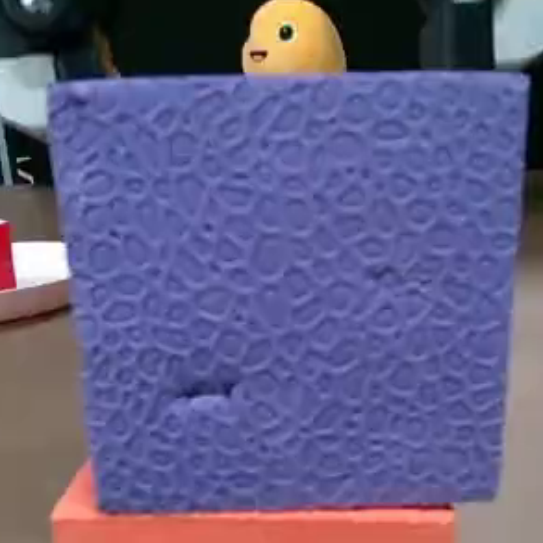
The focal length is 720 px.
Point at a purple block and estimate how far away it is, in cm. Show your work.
Pixel: (295, 245)
Endpoints: (73, 298), (510, 285)
Size in the image = √((510 - 73)² + (298 - 285)²) = 437 px
Physical size ≈ 5.3 cm
Distance = focal length × physical size / size in the image = 720 × 5.3 / 437 = 8.7 cm
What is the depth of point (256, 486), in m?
0.094
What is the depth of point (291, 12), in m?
0.776
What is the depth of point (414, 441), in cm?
9.3
